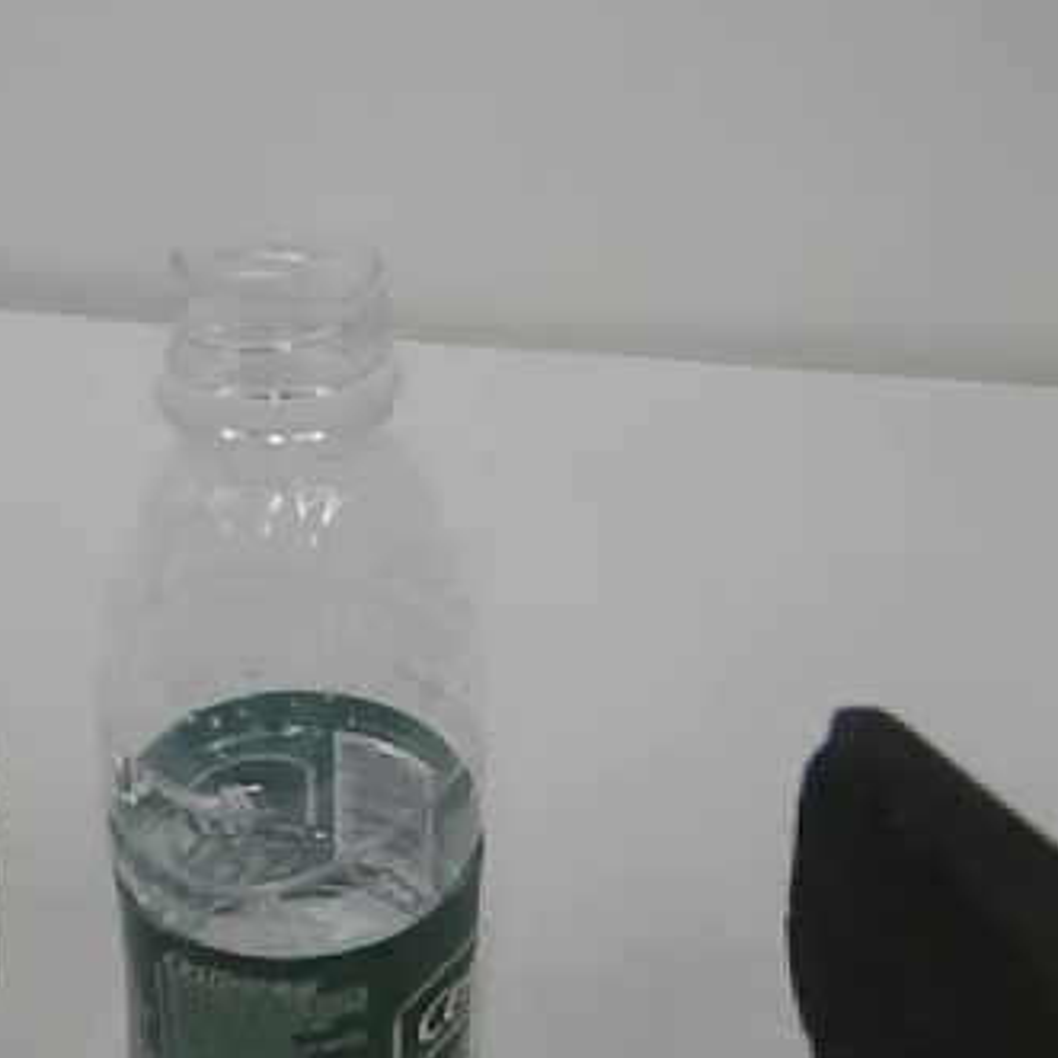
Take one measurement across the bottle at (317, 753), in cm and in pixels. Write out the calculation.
Physical size ~ 5.6 cm
Edges: (109, 766), (479, 744)
Apparent size = sqrt((479 - 109)**2 + (766 - 744)**2) = 371 px
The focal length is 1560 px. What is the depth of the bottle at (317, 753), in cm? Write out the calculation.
Depth = focal length * physical size / apparent size = 1560 * 5.6 / 371 = 23.5 cm
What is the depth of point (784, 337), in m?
0.550
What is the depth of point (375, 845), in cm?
22.9
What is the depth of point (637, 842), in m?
0.357
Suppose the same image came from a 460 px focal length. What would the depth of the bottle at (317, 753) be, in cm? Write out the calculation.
Depth = focal length * physical size / apparent size = 460 * 5.6 / 371 = 6.9 cm
